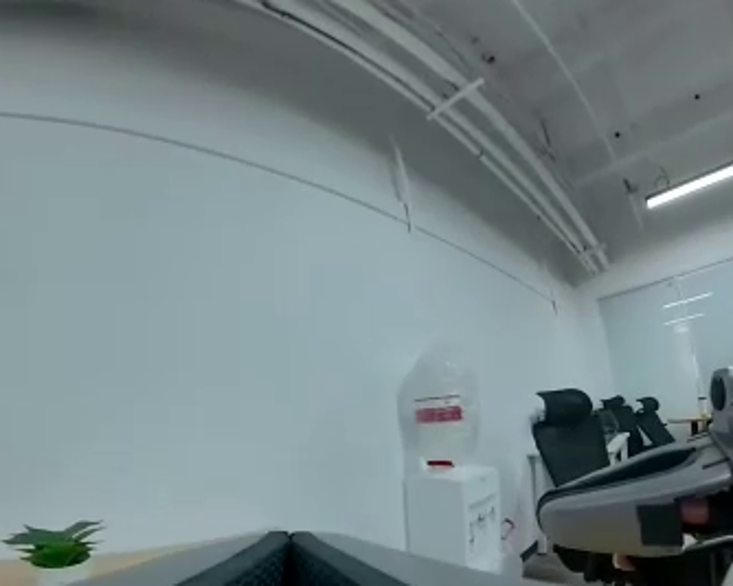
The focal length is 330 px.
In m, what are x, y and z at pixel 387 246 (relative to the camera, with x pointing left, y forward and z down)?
(-0.106, 1.730, -0.232)

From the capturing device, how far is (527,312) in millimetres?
2901

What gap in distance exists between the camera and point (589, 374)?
4.141 m

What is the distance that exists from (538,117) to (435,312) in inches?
110.79

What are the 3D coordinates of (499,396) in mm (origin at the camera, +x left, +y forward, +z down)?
(-863, 2051, 618)

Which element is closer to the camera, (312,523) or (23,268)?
(23,268)

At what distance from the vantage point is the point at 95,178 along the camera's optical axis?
845mm

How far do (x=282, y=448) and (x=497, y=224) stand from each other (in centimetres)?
280.3

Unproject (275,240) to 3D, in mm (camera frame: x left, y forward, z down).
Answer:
(336, 1242, -208)

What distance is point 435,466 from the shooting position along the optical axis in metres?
1.219

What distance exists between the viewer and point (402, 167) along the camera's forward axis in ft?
7.100

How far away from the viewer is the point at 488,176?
344.0cm

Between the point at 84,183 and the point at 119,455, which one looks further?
the point at 84,183

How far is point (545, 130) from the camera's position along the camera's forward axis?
11.070ft

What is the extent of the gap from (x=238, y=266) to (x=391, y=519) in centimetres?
113.4

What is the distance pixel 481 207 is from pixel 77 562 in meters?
3.256

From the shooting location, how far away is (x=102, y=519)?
51.4 centimetres

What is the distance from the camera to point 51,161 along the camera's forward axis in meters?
0.760

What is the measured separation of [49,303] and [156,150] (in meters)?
0.686

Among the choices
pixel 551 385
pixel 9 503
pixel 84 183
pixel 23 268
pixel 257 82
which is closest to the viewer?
pixel 9 503

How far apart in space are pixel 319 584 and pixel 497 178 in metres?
4.053

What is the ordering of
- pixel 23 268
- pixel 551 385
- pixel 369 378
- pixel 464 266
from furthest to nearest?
pixel 551 385 → pixel 464 266 → pixel 369 378 → pixel 23 268
